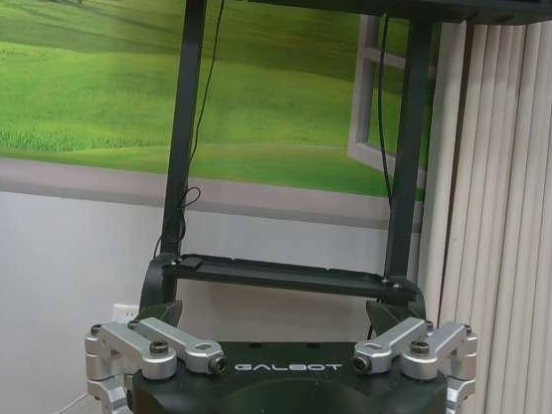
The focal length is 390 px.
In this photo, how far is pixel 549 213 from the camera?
36.85 inches

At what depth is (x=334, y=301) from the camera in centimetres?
102.7

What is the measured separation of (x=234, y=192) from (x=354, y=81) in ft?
1.418

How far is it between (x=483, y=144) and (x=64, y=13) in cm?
107.9

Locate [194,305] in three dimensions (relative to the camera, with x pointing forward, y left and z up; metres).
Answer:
(0.995, 0.213, -0.255)

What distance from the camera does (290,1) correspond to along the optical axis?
83.2 centimetres

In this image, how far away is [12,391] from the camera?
94.2 centimetres

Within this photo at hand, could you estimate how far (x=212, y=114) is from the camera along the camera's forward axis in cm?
100.5

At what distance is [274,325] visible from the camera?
1014 mm

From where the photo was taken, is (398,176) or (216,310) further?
(216,310)

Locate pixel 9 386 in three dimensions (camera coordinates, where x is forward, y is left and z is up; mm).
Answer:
(941, 684, -461)

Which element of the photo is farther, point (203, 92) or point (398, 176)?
point (203, 92)

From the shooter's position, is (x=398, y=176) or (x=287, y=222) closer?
(x=398, y=176)

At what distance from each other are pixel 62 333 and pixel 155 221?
14.83 inches

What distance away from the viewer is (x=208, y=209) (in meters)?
1.002

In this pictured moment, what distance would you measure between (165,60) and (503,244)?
0.941 metres

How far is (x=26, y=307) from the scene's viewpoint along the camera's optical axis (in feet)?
3.115

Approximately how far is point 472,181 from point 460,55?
30.2 centimetres

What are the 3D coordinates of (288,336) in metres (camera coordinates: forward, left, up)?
(1.018, -0.033, -0.343)

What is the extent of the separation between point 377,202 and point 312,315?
1.134 feet

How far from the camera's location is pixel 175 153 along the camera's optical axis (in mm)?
868
